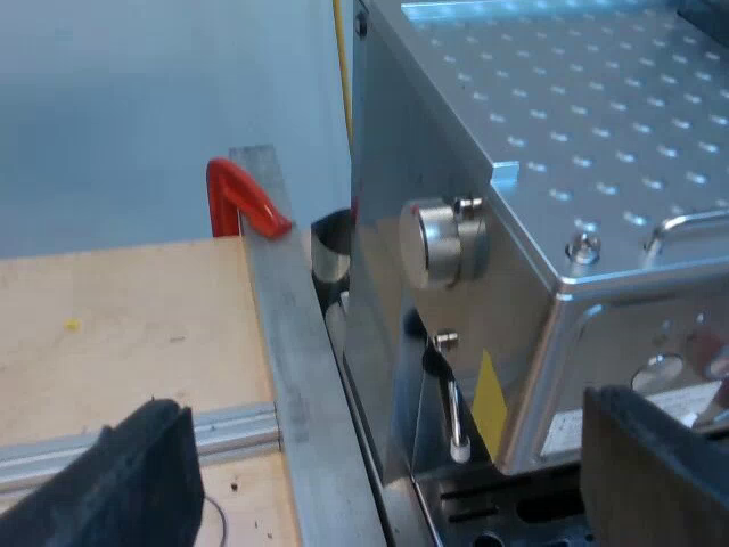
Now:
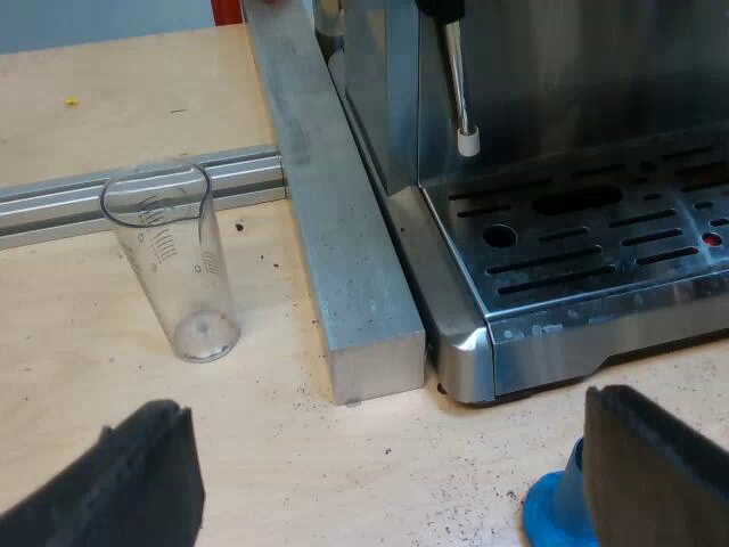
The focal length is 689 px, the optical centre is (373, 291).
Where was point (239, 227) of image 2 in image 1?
[234, 486]
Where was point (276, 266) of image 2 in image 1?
[269, 536]
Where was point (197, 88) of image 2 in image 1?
[196, 313]
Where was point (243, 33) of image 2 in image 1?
[240, 249]
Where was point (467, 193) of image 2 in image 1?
[458, 490]
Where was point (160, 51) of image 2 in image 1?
[160, 266]
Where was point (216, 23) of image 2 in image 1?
[215, 234]
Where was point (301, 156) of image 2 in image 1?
[300, 431]
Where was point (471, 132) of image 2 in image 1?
[462, 444]
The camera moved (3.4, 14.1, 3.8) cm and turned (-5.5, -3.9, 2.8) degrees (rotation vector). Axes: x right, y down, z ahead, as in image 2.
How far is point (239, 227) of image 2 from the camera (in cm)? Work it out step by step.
Match in image 1: (234, 486)
Lens distortion: small
Without the rotation = (234, 486) rotated by (5.5, 3.9, -2.8) degrees = (293, 420)
Disparity in y = 420 - 227 = 193 px
Pixels from centre = 420 - 291 = 129 px
Depth = (focal length * move down - pixels from centre * move ahead) / disparity = (689 * 14.1 - 129 * 3.8) / 193 = (9714.9 - 490.2) / 193 = 9224.7 / 193 = 47.8 cm
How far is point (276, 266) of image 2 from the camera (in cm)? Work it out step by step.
Match in image 1: (269, 536)
Lens distortion: small
Without the rotation = (269, 536) rotated by (5.5, 3.9, -2.8) degrees = (329, 466)
Disparity in y = 466 - 266 = 200 px
Pixels from centre = 466 - 291 = 175 px
Depth = (focal length * move down - pixels from centre * move ahead) / disparity = (689 * 14.1 - 175 * 3.8) / 200 = (9714.9 - 665) / 200 = 9049.9 / 200 = 45.2 cm
